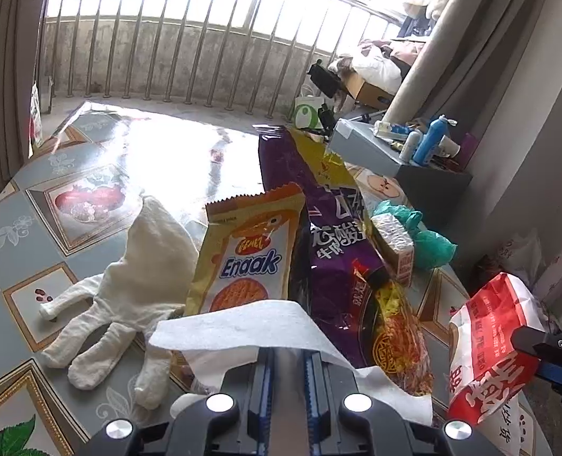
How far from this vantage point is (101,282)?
0.782 ft

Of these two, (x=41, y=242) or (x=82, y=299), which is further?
(x=41, y=242)

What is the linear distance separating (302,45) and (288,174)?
2225mm

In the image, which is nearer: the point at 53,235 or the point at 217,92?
the point at 53,235

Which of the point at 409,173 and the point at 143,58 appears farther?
the point at 143,58

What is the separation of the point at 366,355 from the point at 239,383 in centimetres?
10.0

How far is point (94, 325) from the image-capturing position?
206 millimetres

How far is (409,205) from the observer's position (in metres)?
0.558

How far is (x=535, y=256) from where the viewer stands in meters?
1.280

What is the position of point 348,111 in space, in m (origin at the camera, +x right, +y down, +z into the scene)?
(0.369, -0.652, 1.703)

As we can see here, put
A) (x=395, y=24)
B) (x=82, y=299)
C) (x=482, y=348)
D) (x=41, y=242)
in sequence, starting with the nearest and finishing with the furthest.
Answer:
(x=482, y=348)
(x=82, y=299)
(x=41, y=242)
(x=395, y=24)

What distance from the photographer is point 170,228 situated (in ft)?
0.850

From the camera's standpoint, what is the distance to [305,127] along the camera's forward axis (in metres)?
2.210

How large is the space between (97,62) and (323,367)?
8.065 ft

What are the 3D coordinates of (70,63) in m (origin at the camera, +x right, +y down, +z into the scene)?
(-1.471, -1.205, 1.722)

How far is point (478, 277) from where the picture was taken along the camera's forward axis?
1.247 meters

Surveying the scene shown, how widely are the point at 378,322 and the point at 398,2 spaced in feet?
8.220

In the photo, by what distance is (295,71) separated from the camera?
7.092ft

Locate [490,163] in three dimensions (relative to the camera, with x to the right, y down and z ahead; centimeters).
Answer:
(97.2, -33.0, 128.0)

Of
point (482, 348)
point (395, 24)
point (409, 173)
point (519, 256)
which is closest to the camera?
point (482, 348)

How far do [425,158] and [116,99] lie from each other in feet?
6.467

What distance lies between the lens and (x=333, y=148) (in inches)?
49.59

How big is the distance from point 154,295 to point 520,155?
1487 mm
